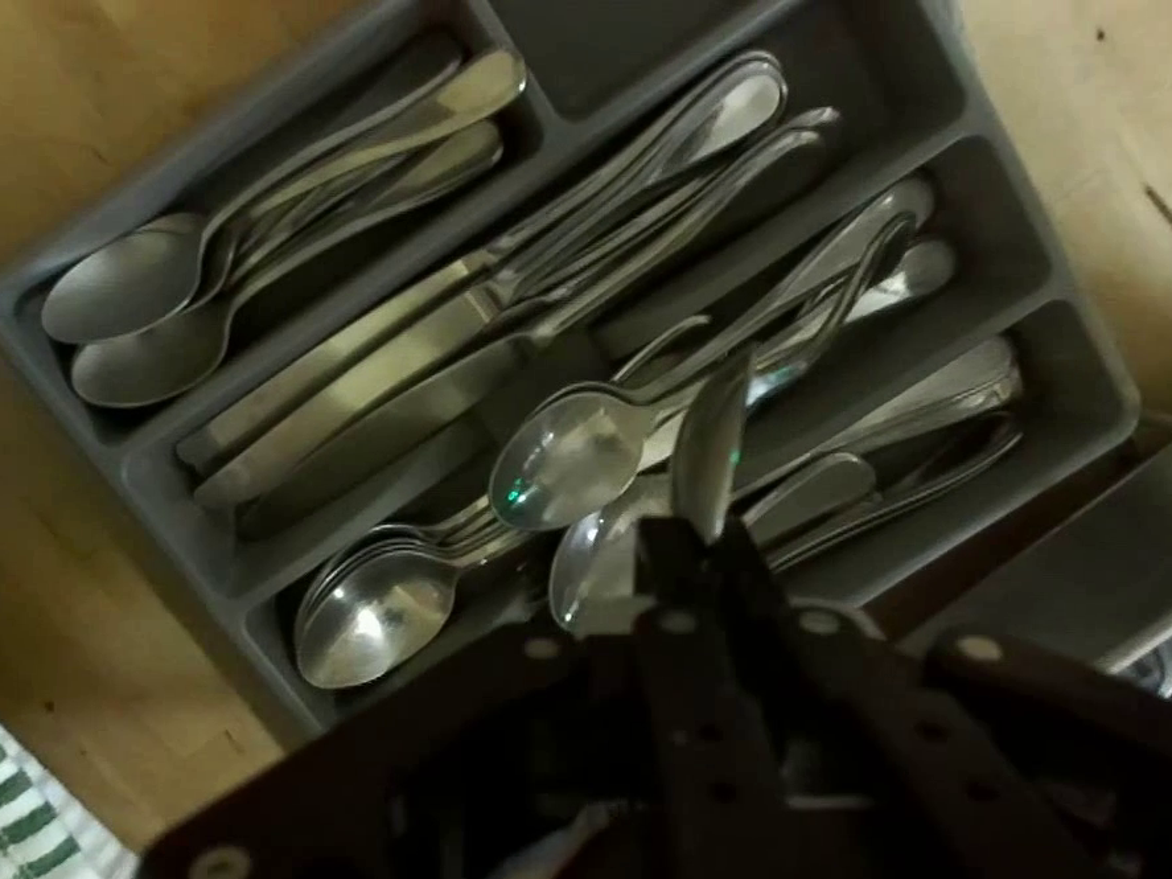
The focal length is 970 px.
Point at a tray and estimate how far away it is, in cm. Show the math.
Location: (870, 50)
Edges: (146, 538), (994, 114)
Span in pixels = sqrt((994 - 146)**2 + (538 - 114)**2) = 948 px
Actual span ~ 30.7 cm
Depth = focal length * actual span / span in pixels = 970 * 30.7 / 948 = 31.4 cm
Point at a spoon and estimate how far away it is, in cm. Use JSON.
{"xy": [142, 368], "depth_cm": 32.4}
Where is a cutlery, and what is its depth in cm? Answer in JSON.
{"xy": [471, 286], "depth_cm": 33.6}
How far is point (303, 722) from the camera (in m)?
0.346
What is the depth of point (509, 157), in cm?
32.7
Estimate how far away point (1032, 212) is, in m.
0.313
